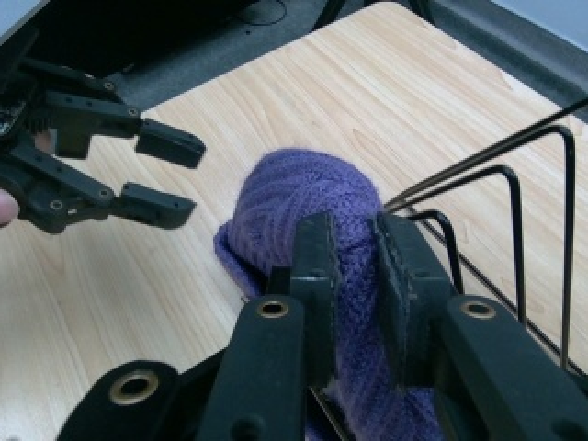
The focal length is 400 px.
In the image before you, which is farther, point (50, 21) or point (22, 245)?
point (50, 21)

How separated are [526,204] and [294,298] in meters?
0.323

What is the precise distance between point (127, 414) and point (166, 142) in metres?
0.219

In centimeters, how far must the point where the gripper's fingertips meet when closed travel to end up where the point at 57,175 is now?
15.8

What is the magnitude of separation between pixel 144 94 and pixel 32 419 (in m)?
1.317

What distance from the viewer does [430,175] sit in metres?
0.353

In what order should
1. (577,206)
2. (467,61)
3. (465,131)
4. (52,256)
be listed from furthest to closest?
(467,61), (465,131), (52,256), (577,206)

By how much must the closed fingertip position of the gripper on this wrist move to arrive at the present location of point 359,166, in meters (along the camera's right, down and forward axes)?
(0.045, -0.057, 0.256)

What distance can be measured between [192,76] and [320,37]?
1.088 metres

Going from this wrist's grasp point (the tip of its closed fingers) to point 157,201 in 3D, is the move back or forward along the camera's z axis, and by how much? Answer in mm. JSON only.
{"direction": "forward", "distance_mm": 105}

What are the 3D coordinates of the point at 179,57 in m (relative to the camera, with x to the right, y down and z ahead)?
(-0.424, -0.605, 1.509)

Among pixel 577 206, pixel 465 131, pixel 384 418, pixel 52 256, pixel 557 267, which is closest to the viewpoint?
pixel 384 418

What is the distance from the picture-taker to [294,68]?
451mm

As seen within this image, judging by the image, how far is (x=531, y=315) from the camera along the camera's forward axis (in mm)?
278

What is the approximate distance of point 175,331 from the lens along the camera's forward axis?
0.304 metres

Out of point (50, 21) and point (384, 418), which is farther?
point (50, 21)

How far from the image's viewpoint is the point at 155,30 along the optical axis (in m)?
1.417

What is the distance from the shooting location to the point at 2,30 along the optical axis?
0.575 feet

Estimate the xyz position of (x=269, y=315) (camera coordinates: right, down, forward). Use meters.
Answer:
(-0.004, 0.016, 0.070)

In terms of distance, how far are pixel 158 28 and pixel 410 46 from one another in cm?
123.0

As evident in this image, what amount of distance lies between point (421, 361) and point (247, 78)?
42.5cm

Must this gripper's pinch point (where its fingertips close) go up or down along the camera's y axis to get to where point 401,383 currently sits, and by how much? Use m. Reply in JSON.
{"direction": "down", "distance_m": 0.026}

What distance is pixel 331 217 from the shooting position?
0.377 ft

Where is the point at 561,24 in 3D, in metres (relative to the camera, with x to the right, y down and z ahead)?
(0.835, -0.612, 1.186)

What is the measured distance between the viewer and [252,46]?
59.13 inches

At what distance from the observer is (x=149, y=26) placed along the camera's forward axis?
54.94 inches
